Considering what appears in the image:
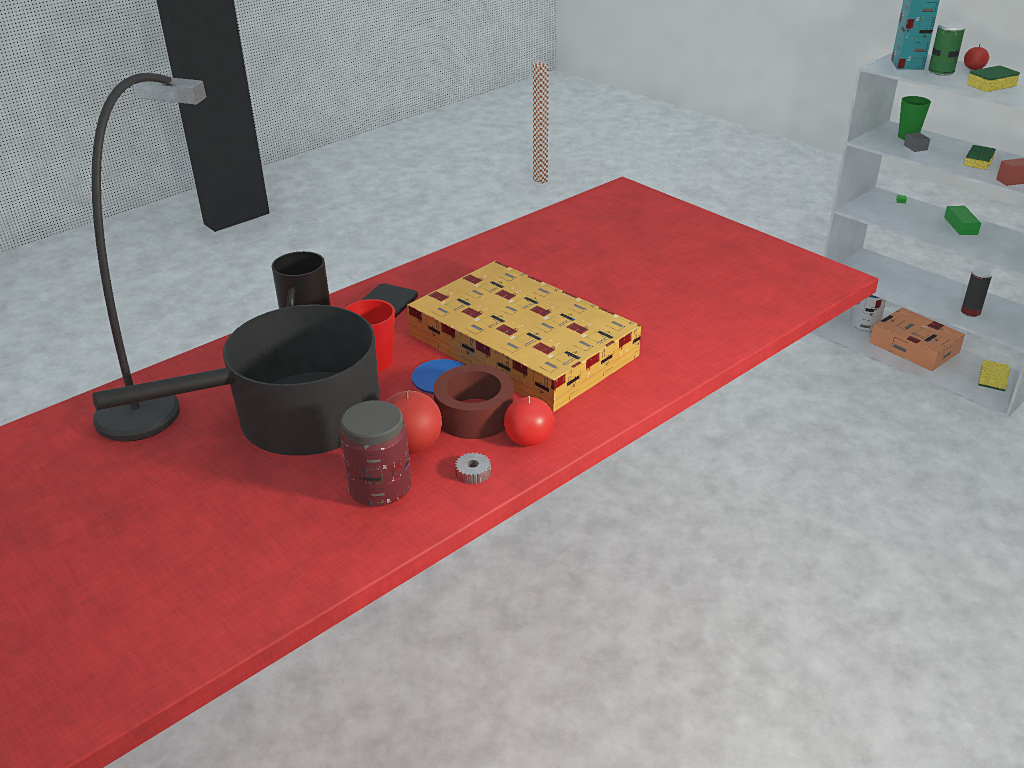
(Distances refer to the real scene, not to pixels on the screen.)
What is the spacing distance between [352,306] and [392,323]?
7.1 cm

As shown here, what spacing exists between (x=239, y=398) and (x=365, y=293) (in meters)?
0.419

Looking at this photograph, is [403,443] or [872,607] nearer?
[403,443]

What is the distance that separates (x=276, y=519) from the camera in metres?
1.207

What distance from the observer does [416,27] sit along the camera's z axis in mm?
4617

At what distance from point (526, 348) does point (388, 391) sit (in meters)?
0.208

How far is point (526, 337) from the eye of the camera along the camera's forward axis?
56.51 inches

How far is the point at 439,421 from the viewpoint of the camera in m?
1.287

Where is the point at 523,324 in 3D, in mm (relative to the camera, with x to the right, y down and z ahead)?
(17, -88, 1465)

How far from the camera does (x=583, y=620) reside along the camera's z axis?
2.195 metres

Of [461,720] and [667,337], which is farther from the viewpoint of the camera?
[461,720]

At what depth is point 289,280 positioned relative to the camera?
149.1 centimetres

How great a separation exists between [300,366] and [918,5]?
6.548 feet

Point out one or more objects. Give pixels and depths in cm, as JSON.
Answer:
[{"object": "box", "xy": [525, 332], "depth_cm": 144.7}, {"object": "gear", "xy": [473, 468], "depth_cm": 125.7}]

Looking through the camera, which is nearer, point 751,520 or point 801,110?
point 751,520

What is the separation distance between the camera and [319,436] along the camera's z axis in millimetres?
1294

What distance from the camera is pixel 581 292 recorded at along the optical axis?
1.650 m

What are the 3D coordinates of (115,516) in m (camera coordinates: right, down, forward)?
(-0.486, 0.163, 1.216)
